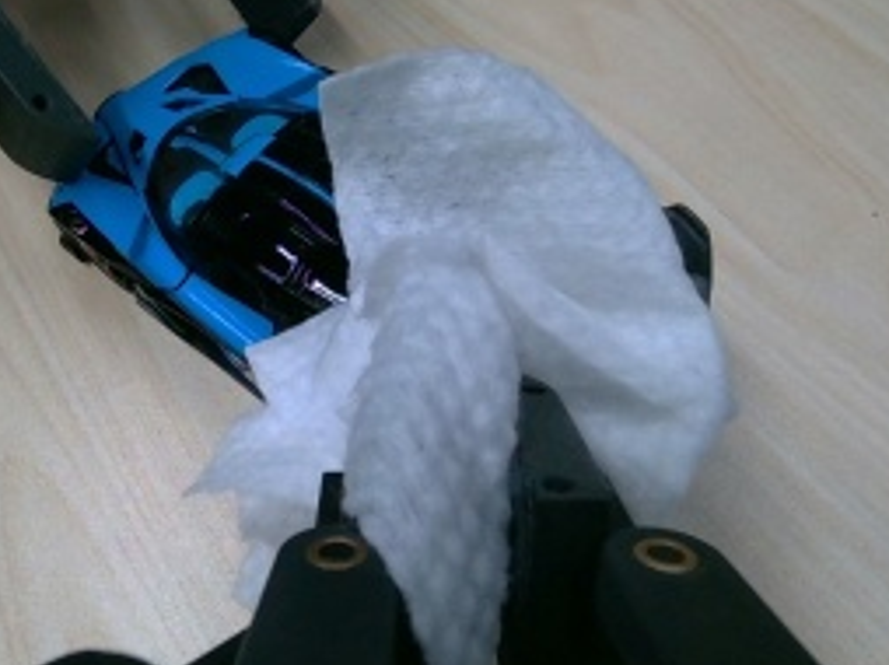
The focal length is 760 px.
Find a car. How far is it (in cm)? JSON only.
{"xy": [194, 208], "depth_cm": 15.5}
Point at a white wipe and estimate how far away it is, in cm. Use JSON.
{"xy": [519, 278], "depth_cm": 9.6}
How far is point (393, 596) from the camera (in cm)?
6.5
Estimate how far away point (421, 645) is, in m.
0.07
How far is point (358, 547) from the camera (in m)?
0.07
